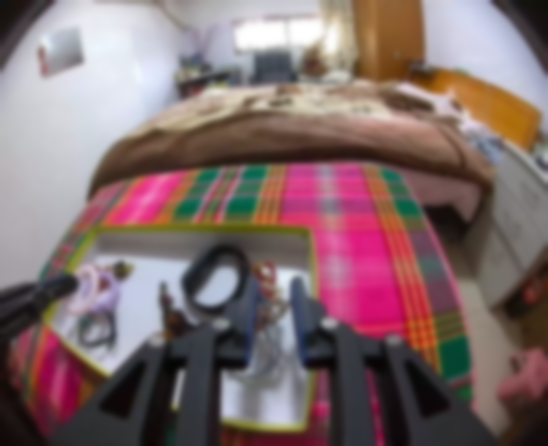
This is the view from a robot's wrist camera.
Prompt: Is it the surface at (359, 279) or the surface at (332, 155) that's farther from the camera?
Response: surface at (332, 155)

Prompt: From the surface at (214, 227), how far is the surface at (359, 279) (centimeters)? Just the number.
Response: 13.8

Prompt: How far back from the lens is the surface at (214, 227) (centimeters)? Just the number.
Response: 18.8

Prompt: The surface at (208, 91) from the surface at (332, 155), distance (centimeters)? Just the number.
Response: 138.6

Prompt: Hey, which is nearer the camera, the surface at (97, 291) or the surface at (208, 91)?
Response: surface at (97, 291)

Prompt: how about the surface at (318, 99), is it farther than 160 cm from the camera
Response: No.

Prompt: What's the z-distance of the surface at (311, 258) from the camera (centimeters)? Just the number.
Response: 16.3

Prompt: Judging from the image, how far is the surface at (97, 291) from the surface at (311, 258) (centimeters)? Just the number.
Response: 23.7

